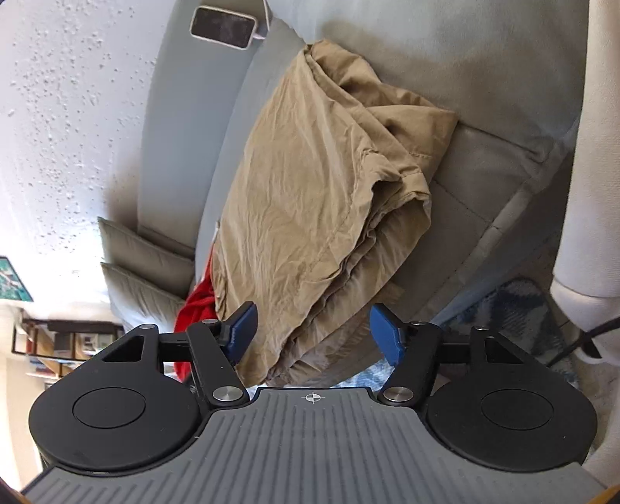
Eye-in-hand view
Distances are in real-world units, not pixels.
d(point (133, 88), point (124, 179)) - 37.0 cm.
straight-line distance point (454, 342) to point (239, 143) - 52.9 cm.
point (239, 143) depth value - 51.6 cm.
est. distance point (124, 280) to point (195, 159) - 59.4 cm.
farther object (point (454, 342) | point (124, 280)) - Point (124, 280).
